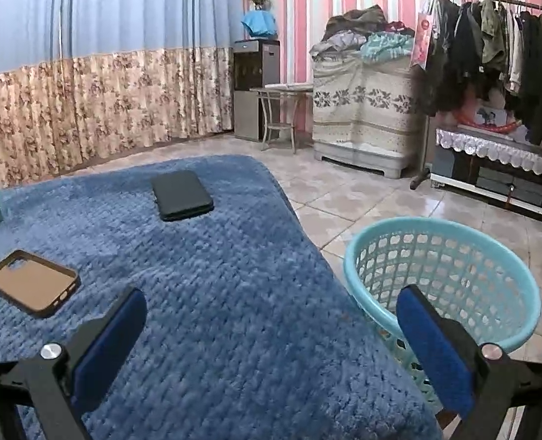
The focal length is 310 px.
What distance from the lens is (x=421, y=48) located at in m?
1.508

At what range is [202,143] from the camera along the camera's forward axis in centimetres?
290.3

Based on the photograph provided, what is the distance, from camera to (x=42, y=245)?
0.356m

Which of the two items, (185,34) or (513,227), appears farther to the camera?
(185,34)

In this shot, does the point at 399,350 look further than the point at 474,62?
No

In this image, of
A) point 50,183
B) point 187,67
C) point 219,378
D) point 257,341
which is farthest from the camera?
point 187,67

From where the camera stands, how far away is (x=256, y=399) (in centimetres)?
19.5

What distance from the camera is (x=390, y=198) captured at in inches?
67.65

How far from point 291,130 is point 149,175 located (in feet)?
7.638

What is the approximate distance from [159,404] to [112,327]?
15.2 centimetres

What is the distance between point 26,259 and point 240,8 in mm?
3419

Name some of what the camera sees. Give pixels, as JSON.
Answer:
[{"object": "light blue mesh basket", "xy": [442, 275]}]

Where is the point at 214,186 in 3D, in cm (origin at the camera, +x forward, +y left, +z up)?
(51.9, 9.7, 5.7)

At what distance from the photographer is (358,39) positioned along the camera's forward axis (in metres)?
1.811

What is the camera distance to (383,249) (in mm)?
414

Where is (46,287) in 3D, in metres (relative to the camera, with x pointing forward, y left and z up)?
(0.277, 0.259, -0.083)

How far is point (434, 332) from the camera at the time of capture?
77mm

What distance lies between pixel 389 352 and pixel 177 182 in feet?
1.396
